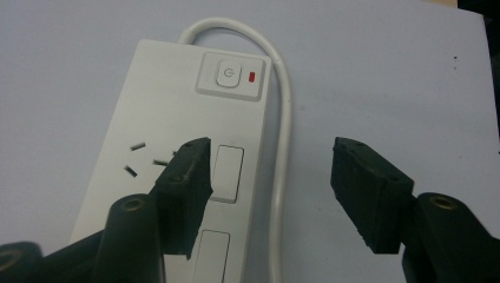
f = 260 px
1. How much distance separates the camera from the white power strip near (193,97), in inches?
I'd estimate 5.7 in.
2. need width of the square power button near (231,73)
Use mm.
It measures about 37 mm.
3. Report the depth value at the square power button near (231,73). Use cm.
The depth is 14.9 cm.
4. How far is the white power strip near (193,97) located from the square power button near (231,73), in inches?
1.0 in or so.
